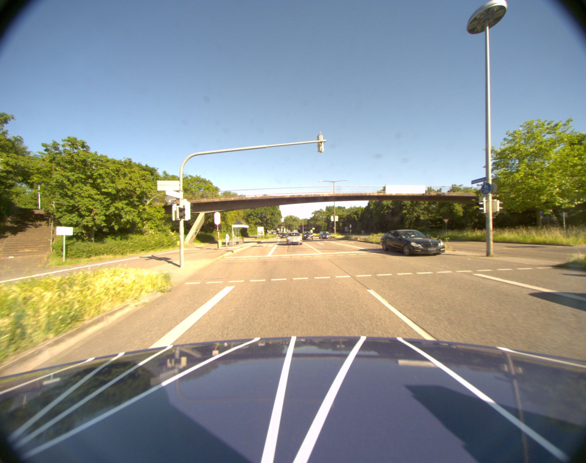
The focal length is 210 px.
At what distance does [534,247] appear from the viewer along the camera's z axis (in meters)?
14.0

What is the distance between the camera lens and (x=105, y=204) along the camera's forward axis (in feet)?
42.5

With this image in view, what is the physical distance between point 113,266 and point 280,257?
9152mm

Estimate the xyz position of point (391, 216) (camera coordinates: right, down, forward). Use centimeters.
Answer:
(2736, -488, 5800)

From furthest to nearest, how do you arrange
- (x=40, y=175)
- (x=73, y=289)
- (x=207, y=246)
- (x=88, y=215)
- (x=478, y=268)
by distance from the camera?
(x=207, y=246) > (x=40, y=175) > (x=88, y=215) > (x=478, y=268) > (x=73, y=289)

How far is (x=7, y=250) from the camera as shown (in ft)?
45.4

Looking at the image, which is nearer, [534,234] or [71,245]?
[71,245]

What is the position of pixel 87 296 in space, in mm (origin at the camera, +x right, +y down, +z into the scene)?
(-4172, 1273, 4156)

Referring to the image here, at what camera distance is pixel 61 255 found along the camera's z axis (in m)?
12.1

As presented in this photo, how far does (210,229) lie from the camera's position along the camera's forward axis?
3811 cm

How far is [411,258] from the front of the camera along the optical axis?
11611mm

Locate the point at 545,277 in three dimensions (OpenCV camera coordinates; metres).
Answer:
(7.61, 1.34, 6.24)

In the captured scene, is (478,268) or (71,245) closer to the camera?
(478,268)

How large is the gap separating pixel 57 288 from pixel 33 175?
2073 centimetres

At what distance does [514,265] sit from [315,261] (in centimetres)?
841

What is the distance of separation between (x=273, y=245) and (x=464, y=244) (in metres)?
19.0

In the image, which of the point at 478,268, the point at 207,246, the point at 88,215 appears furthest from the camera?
the point at 207,246

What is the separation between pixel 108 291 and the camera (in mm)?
4717

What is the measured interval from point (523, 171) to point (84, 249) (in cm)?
3214

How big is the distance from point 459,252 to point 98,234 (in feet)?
89.1

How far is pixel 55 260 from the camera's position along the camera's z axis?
11776 millimetres

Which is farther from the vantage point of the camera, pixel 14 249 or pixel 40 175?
pixel 40 175

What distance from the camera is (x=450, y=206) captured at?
122ft
